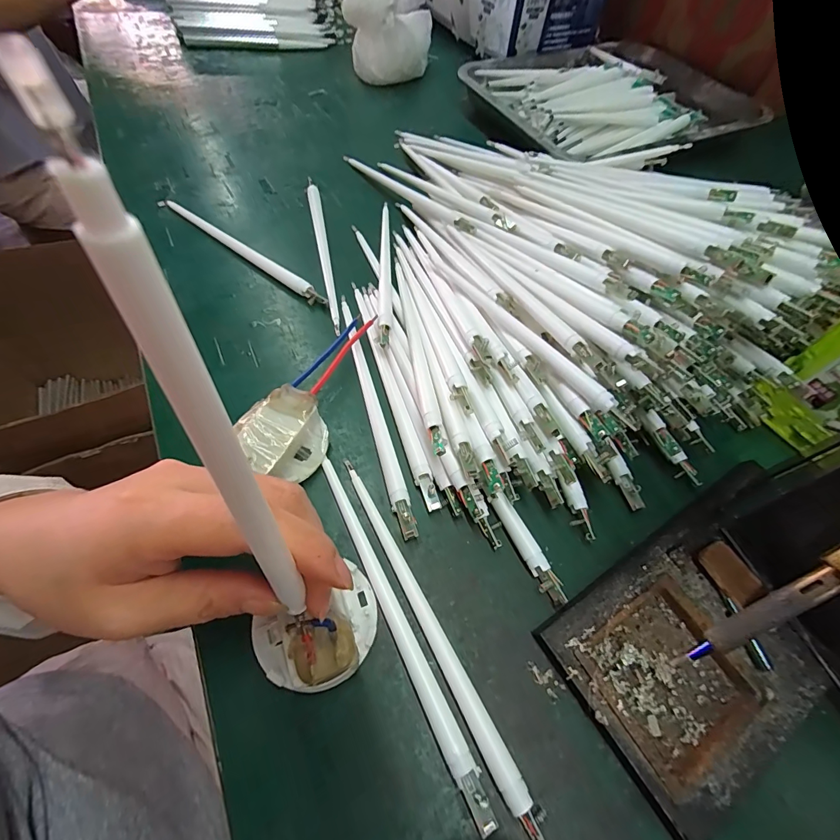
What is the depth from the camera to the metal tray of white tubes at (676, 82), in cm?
51.6
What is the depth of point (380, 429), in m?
0.276
